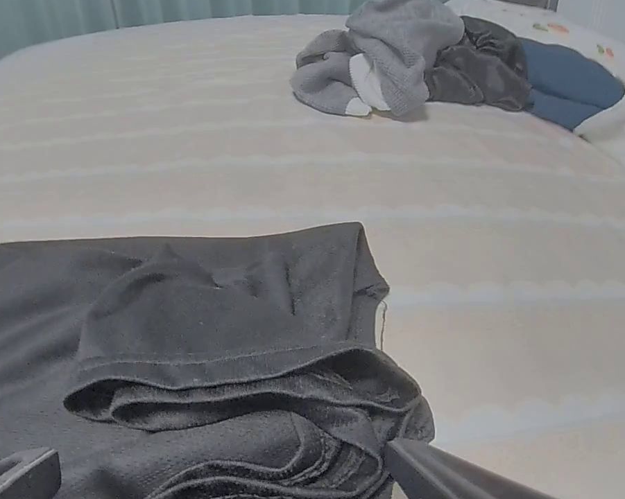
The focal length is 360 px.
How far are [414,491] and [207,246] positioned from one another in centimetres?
16.5

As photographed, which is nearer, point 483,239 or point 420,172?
point 483,239

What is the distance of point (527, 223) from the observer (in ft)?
0.895

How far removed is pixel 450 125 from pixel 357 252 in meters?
0.272

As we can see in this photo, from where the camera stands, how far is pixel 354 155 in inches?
12.74

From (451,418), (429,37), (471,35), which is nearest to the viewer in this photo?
(451,418)

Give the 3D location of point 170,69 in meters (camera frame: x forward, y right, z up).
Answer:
(0.542, -0.225, 0.310)

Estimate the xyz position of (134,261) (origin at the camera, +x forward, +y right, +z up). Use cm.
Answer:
(18.7, -10.0, -0.6)

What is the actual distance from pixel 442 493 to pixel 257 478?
0.212 ft

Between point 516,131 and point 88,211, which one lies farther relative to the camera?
point 516,131

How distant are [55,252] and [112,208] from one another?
0.234 ft

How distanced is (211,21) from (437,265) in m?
1.117

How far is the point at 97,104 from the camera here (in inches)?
16.48

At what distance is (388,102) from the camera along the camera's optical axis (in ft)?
1.257

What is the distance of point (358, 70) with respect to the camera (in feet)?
1.371

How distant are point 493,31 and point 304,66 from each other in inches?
10.73

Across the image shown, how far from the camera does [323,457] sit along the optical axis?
11.8cm

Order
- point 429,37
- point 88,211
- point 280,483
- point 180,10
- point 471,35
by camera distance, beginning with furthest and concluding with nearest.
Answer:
point 180,10 → point 471,35 → point 429,37 → point 88,211 → point 280,483

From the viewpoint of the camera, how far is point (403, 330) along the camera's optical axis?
0.189 metres

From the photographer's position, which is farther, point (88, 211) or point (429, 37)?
point (429, 37)

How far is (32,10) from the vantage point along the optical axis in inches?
45.53

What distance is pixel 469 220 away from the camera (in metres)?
0.267

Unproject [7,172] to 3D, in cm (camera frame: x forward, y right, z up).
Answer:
(28.4, -31.0, 8.9)
